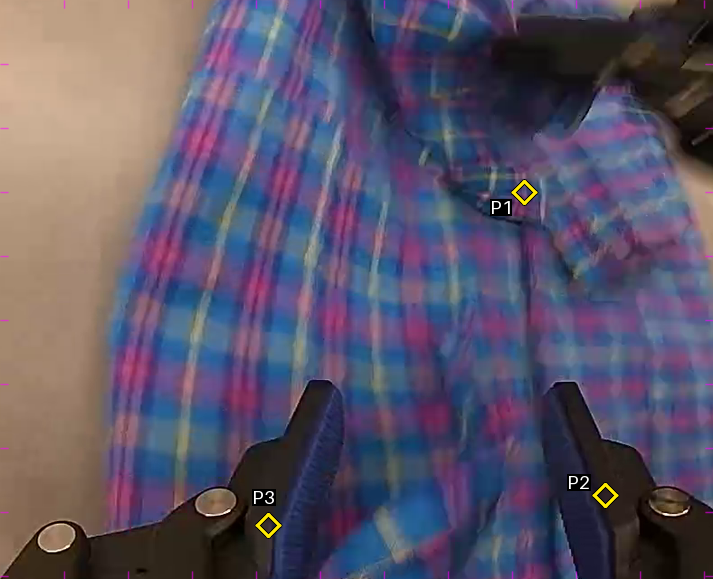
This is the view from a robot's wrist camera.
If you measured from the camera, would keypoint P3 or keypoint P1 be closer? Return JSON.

{"result": "keypoint P3"}

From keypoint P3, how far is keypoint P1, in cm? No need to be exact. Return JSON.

{"result_cm": 16}

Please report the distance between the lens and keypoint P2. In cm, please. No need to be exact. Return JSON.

{"result_cm": 8}

